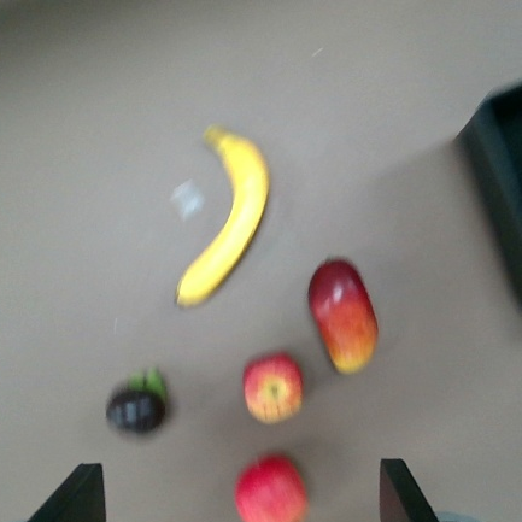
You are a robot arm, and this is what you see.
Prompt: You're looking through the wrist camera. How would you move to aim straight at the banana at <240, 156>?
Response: 1.1 inches to the left and 7.0 inches up

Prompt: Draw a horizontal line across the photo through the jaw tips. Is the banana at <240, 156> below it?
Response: no

